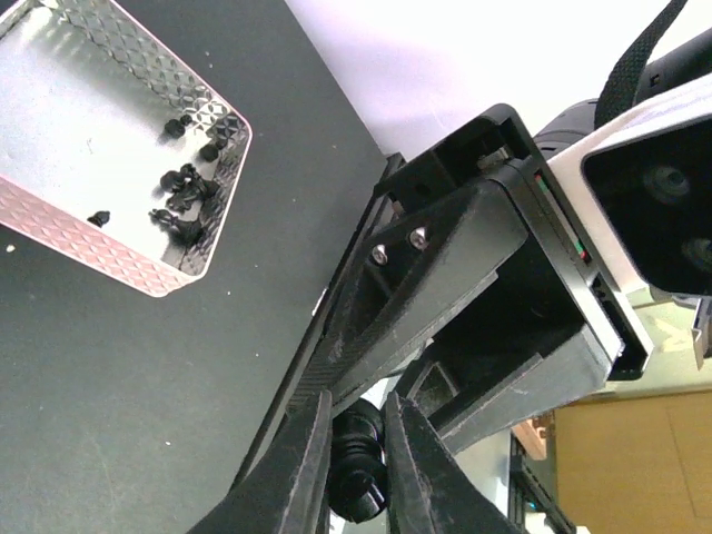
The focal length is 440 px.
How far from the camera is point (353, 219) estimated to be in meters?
0.583

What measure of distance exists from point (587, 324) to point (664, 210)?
43 mm

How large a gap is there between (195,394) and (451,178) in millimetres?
275

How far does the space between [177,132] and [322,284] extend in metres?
0.213

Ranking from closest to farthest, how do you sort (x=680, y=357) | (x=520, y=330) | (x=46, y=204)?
(x=520, y=330) < (x=46, y=204) < (x=680, y=357)

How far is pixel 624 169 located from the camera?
9.6 centimetres

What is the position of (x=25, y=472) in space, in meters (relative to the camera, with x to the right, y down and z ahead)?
(-0.185, 0.112, 0.239)

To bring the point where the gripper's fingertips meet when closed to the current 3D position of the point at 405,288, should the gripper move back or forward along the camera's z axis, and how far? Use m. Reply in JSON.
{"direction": "forward", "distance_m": 0.021}

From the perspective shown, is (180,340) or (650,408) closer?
(180,340)

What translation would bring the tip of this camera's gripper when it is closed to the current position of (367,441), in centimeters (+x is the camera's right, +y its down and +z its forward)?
(0.2, 0.5, 0.1)

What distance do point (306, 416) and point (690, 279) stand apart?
92mm

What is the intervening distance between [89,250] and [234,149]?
0.167m

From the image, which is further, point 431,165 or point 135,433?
point 135,433

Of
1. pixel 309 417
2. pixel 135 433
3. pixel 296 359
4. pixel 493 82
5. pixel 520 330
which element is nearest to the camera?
pixel 309 417

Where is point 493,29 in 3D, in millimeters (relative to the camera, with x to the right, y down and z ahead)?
(185, -328, 591)

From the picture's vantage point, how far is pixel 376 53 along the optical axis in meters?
0.652

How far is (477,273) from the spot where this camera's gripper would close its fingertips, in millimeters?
49

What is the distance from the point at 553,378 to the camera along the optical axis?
120 mm

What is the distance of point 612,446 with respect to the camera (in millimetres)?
2657

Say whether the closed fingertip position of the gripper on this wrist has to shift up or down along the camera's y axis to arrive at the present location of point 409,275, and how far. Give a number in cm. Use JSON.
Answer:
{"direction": "up", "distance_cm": 3.1}

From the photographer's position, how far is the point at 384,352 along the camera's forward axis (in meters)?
0.108

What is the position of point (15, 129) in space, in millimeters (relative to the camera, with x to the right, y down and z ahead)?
(-223, -91, 280)

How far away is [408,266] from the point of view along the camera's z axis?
5.82 inches

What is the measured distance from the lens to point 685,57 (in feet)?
0.502

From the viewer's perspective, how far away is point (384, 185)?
0.166 metres

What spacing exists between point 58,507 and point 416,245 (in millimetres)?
260

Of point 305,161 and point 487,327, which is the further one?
point 305,161
